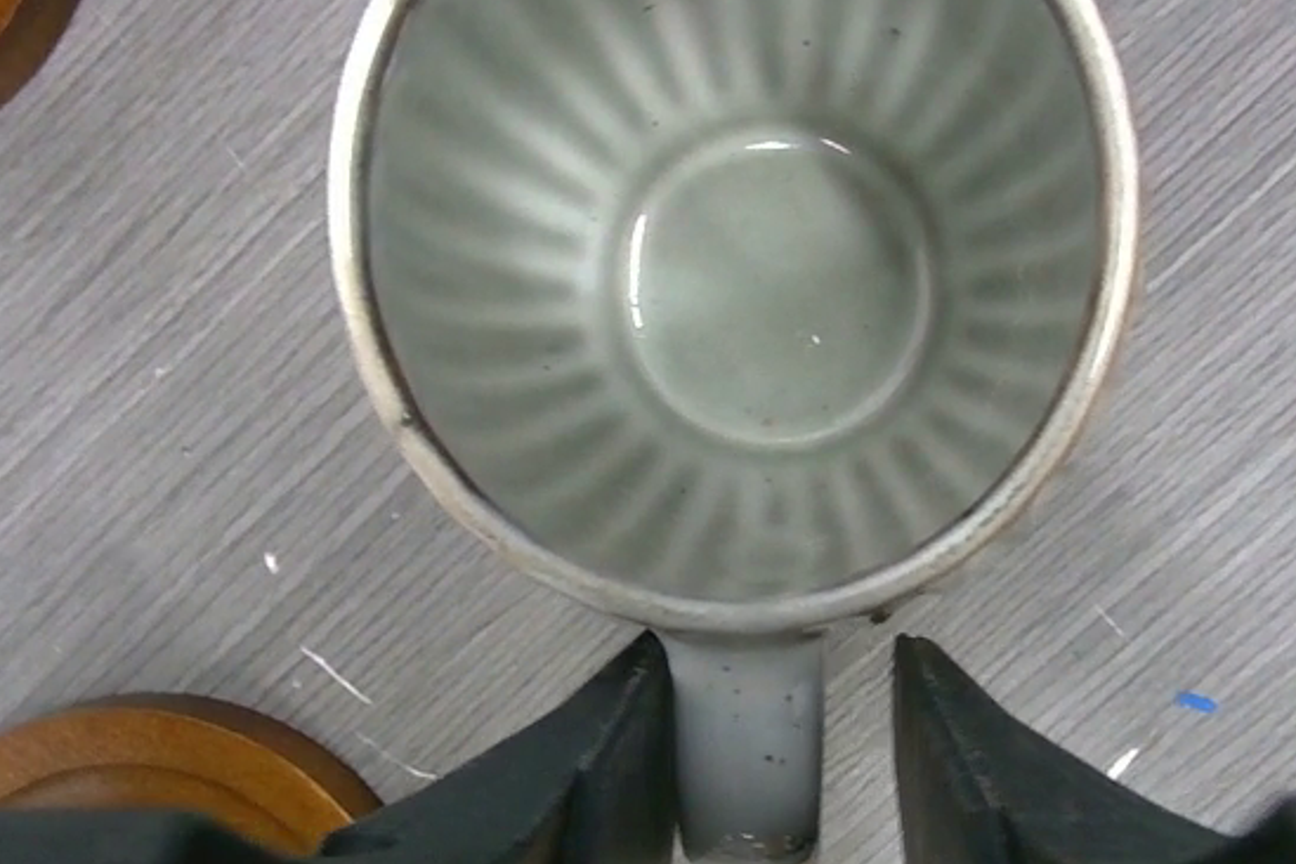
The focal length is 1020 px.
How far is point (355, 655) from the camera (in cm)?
19.8
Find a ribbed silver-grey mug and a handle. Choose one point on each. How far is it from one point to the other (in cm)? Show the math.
Ribbed silver-grey mug: pixel (737, 187), depth: about 15.8 cm
Handle: pixel (742, 681), depth: about 11.8 cm
Offset across the image: about 7.1 cm
Depth offset = 15.8 - 11.8 = 4.0 cm
Total distance = sqrt(offset across the image^2 + depth offset^2) = sqrt(7.1^2 + 4.0^2) = 8.1 cm
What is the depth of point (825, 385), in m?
0.165
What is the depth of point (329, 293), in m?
0.191
